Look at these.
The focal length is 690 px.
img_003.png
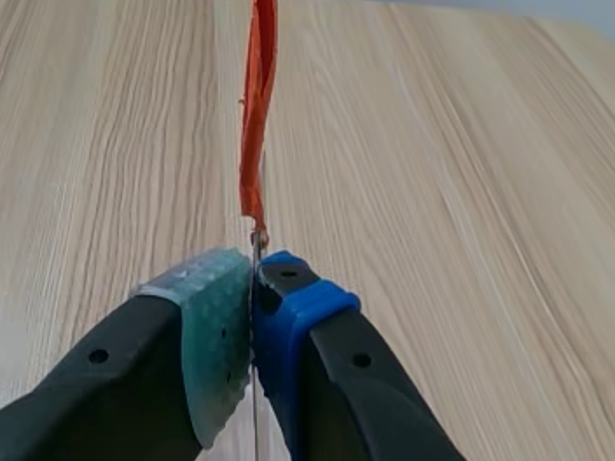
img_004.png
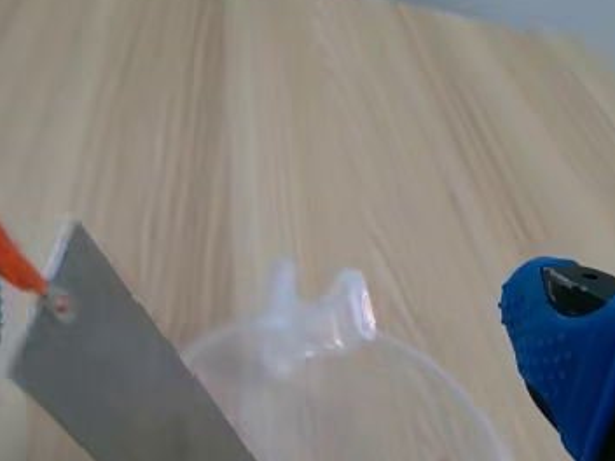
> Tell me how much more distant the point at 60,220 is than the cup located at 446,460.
About 5.5 cm.
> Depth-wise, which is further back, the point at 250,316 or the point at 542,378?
The point at 250,316.
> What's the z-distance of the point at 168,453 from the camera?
About 15.5 cm.
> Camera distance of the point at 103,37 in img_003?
About 54.5 cm.
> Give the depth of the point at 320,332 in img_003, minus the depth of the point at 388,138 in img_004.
-37.1 cm.
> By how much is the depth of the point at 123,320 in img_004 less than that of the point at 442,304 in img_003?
21.6 cm.
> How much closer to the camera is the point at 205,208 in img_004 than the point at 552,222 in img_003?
7.6 cm.
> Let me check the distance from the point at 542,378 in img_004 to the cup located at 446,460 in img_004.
About 18.7 cm.
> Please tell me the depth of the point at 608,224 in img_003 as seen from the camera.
About 45.0 cm.
